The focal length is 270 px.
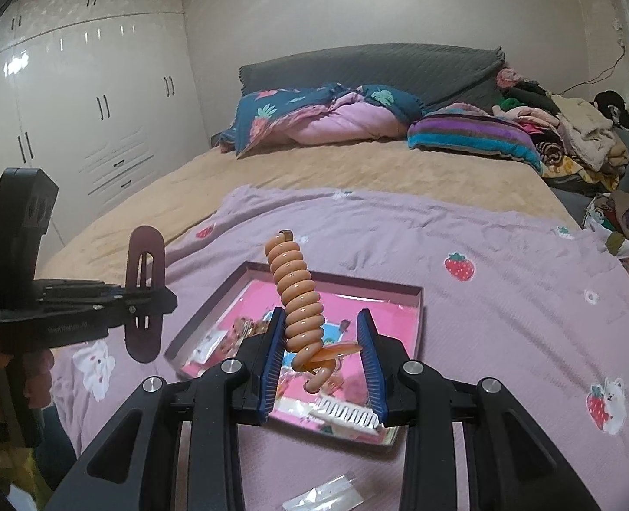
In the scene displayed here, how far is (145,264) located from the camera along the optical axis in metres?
0.178

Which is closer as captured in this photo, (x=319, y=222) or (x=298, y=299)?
(x=298, y=299)

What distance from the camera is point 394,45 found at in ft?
4.896

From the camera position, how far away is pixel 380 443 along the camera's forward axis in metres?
0.195

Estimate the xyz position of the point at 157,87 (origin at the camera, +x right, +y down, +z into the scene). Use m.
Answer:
(-1.558, -1.626, 1.885)

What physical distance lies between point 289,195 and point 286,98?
846 mm

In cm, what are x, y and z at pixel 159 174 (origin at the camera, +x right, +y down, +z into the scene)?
(-151.6, -78.0, 220.2)

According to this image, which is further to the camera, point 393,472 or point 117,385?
point 117,385

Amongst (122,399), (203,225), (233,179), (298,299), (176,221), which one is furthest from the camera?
(233,179)

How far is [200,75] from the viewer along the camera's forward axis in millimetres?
2218

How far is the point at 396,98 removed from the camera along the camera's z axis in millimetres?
1073

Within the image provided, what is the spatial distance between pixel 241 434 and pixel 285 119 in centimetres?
126.5

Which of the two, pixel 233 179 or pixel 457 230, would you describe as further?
pixel 233 179

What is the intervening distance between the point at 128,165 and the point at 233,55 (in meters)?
1.455

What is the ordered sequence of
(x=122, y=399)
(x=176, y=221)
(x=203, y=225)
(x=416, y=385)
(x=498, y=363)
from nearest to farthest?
(x=416, y=385)
(x=498, y=363)
(x=122, y=399)
(x=203, y=225)
(x=176, y=221)

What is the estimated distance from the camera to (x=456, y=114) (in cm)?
94.5

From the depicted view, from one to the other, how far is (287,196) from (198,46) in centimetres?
271.3

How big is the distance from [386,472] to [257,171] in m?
1.095

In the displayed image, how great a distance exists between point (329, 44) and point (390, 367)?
2.410 meters

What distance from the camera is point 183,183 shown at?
3.794 ft

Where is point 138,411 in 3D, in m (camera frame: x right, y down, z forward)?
(-0.048, 0.042, 0.051)

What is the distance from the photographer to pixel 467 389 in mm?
64

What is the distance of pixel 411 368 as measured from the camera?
0.236 feet
